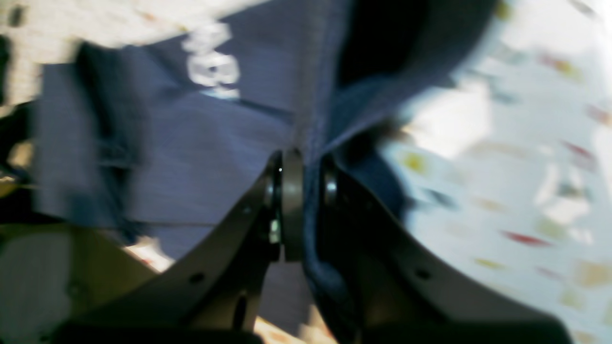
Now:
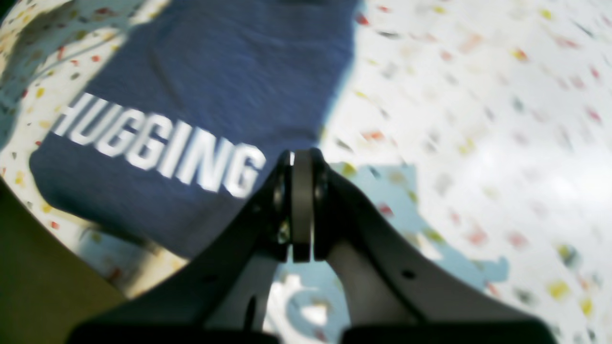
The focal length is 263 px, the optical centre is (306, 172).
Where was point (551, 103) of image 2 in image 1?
out of view
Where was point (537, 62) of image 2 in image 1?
out of view
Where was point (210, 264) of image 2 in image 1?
on the gripper
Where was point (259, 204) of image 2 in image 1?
on the gripper
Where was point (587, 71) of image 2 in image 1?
out of view
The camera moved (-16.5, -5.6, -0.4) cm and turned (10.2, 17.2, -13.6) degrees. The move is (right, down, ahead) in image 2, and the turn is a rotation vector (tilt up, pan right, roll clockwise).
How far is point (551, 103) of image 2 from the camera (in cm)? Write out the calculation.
Match in image 1: out of view, so can't triangulate
Depth ≈ 18.5 cm
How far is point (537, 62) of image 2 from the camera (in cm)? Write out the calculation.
Match in image 1: out of view, so can't triangulate
Depth ≈ 19.2 cm
